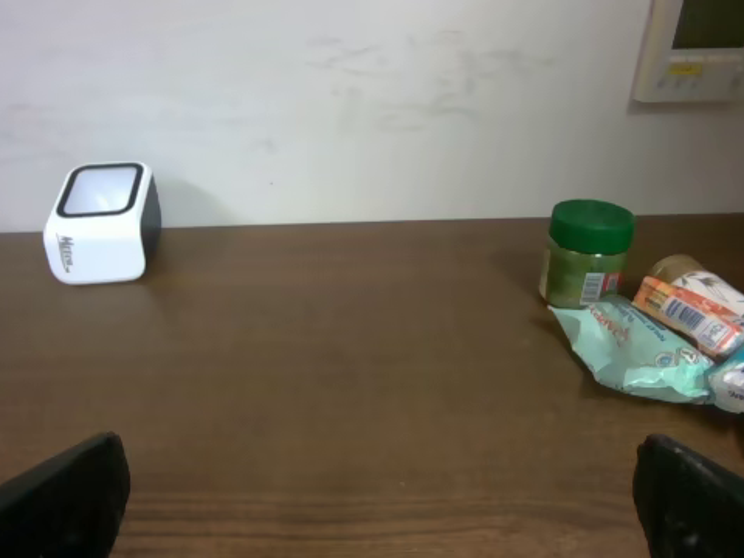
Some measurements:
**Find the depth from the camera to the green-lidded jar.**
Close to 40.7 cm.

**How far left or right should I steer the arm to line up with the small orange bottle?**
Just about 22.9 cm right.

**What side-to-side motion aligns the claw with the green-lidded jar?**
Looks like 17.0 cm right.

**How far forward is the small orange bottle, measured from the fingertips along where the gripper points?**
Approximately 24.6 cm.

